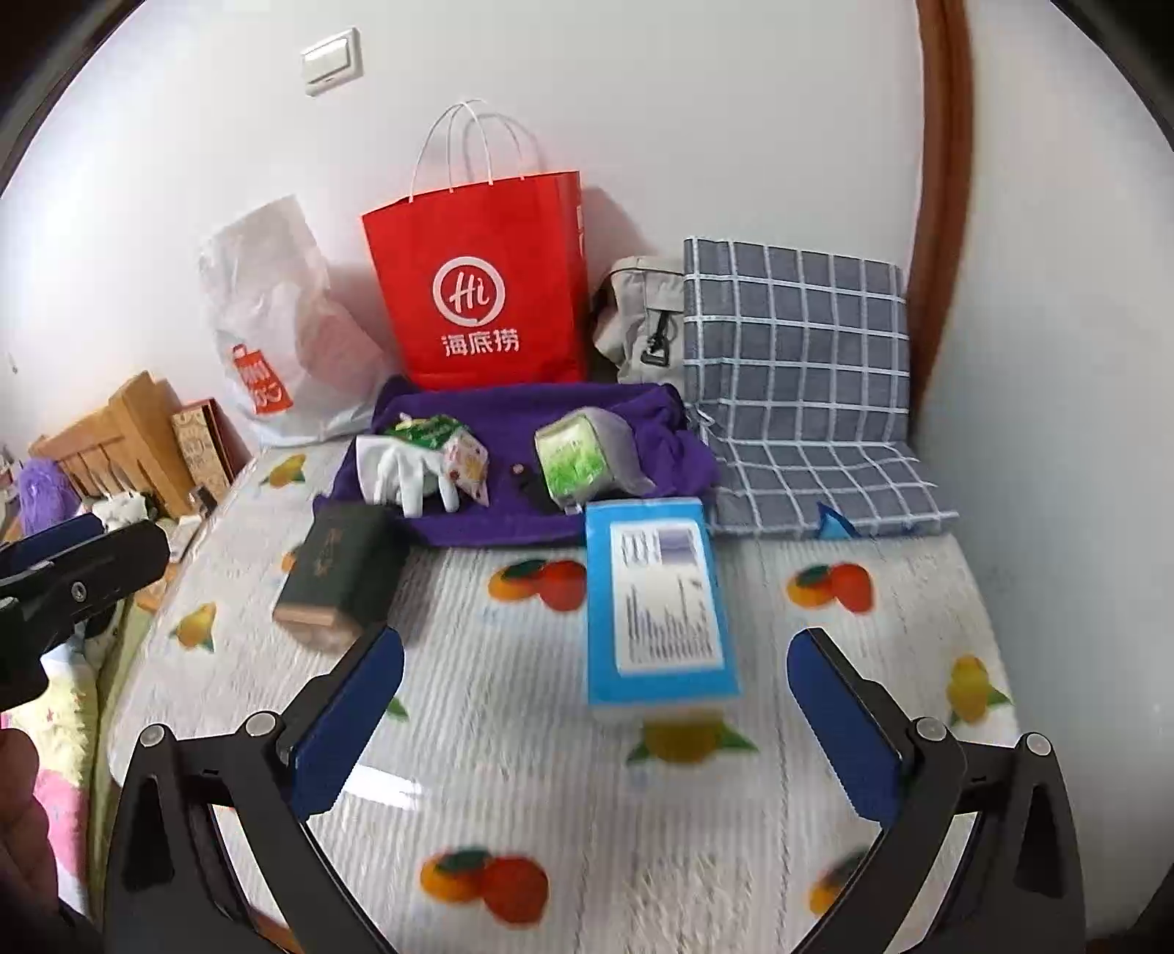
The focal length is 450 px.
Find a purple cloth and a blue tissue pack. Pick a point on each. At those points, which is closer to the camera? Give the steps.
Purple cloth: at (503, 419), depth ≈ 52.3 cm
Blue tissue pack: at (658, 637), depth ≈ 26.5 cm
Compare the depths: 26.5 < 52.3
Answer: blue tissue pack
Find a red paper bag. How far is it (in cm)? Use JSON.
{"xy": [483, 269], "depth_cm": 43.2}
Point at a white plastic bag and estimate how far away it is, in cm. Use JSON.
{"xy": [307, 376], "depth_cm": 43.6}
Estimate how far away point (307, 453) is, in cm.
52.1
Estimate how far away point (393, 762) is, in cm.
25.9
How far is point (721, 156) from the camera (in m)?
0.425
